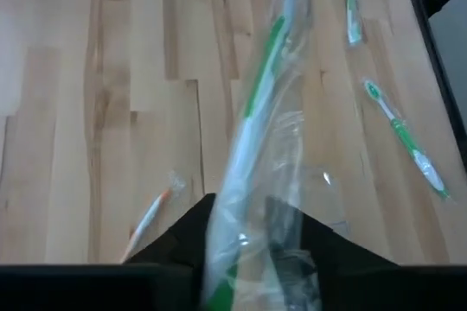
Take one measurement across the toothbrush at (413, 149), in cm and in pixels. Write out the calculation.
Physical size ≈ 19.1 cm
Endpoints: (366, 79), (446, 197)
Apparent size = √((446 − 366)² + (197 − 79)²) = 143 px
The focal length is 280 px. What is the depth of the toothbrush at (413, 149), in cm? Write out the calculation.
Distance from the camera = focal length × physical size ÷ apparent size = 280 × 19.1 ÷ 143 = 37.4 cm
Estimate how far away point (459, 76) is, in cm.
42.8
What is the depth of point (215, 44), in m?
0.39
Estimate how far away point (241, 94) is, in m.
0.38
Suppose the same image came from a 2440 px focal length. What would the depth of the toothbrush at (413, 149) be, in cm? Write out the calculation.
Distance from the camera = focal length × physical size ÷ apparent size = 2440 × 19.1 ÷ 143 = 325.9 cm
